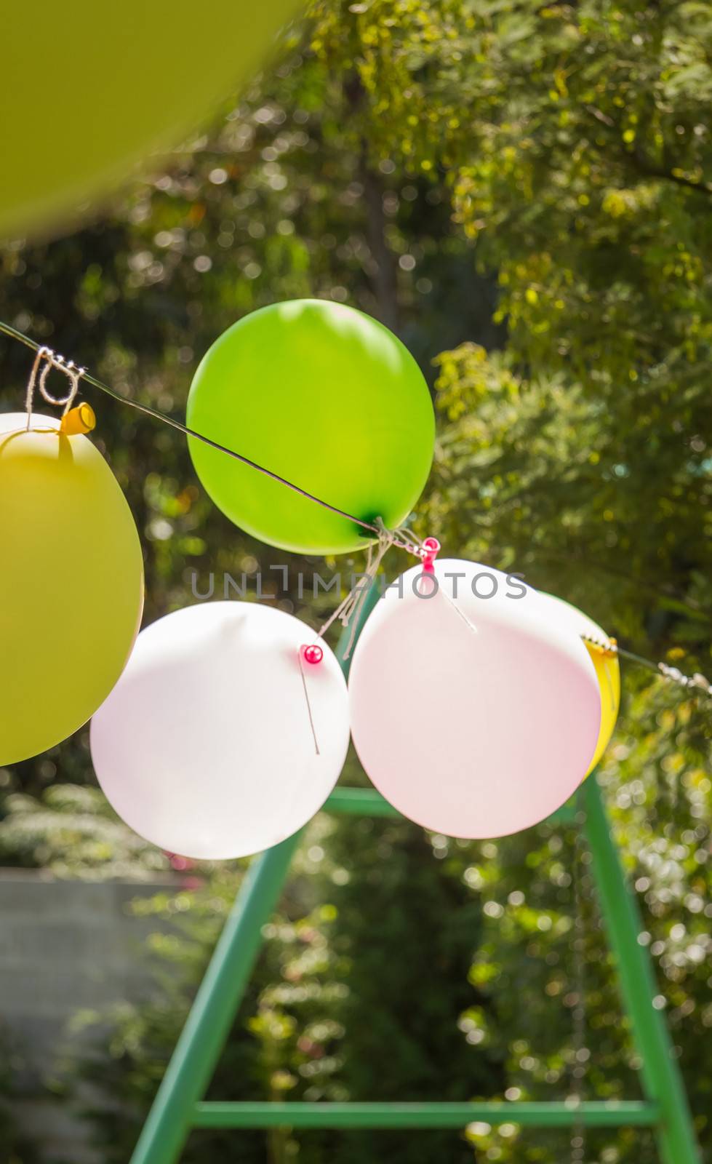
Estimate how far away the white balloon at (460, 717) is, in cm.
321.6
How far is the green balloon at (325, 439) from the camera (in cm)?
320.1
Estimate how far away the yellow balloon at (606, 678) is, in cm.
356.8
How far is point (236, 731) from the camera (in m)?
3.30
